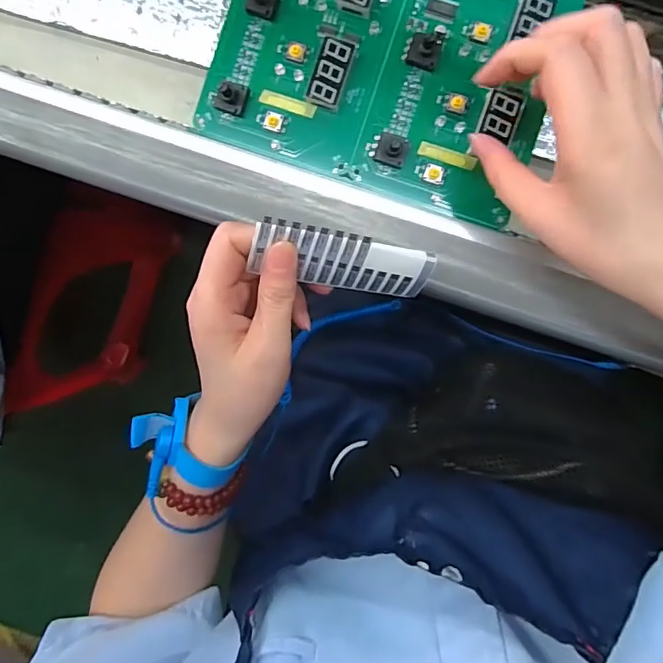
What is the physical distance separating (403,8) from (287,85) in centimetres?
8.2

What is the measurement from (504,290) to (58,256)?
0.534 metres

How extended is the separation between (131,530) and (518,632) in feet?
0.766

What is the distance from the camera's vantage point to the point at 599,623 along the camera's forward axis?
0.801ft

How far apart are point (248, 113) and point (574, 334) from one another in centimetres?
23.6

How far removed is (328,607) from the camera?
0.281 m

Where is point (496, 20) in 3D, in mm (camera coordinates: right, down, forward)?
(98, -186, 276)

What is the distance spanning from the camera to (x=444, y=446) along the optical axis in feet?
1.265

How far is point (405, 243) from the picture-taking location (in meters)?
0.294

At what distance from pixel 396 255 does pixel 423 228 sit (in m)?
0.051

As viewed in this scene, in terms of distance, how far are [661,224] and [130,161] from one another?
269 millimetres

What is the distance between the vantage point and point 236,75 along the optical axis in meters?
0.284

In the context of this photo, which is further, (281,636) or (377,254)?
(281,636)

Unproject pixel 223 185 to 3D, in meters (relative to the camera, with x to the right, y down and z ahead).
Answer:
(-0.063, -0.088, 0.287)

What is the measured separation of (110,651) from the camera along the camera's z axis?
29.7 centimetres

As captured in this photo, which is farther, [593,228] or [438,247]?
[438,247]

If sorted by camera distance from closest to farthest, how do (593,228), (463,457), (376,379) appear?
1. (593,228)
2. (463,457)
3. (376,379)

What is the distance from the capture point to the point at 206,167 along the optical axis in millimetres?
286

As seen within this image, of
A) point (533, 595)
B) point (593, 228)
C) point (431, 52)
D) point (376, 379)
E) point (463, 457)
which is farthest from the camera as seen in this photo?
point (376, 379)

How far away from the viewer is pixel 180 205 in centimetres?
28.5

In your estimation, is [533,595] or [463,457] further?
[463,457]

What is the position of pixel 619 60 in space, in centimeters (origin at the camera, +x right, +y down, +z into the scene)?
(11.6, -10.9, 18.9)

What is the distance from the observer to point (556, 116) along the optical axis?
19.4cm
